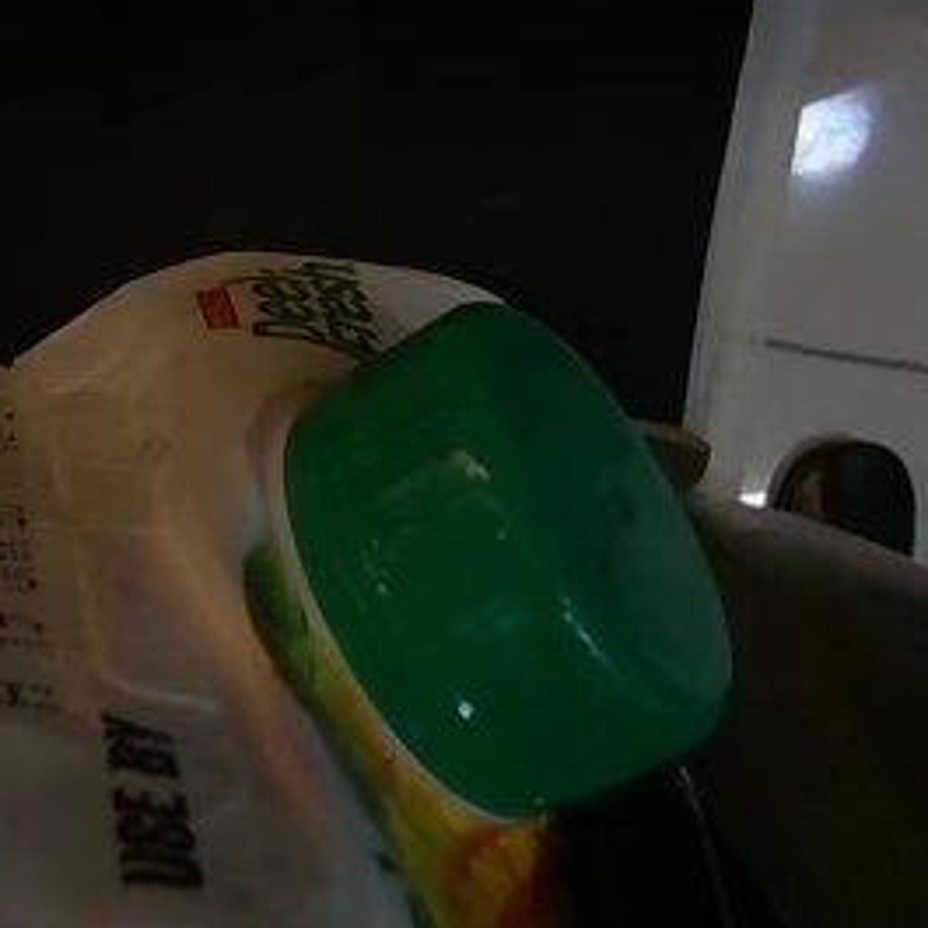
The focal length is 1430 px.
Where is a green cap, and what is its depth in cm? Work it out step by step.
Pixel: (506, 569)
Edge pixels: (381, 359), (628, 778)
Size in pixels = √((628 − 381)² + (778 − 359)²) = 486 px
Actual size ≈ 2.4 cm
Distance from the camera = focal length × actual size ÷ size in pixels = 1430 × 2.4 ÷ 486 = 7.1 cm
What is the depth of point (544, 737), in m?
0.068
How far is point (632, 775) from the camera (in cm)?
7.0
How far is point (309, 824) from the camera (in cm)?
6.7
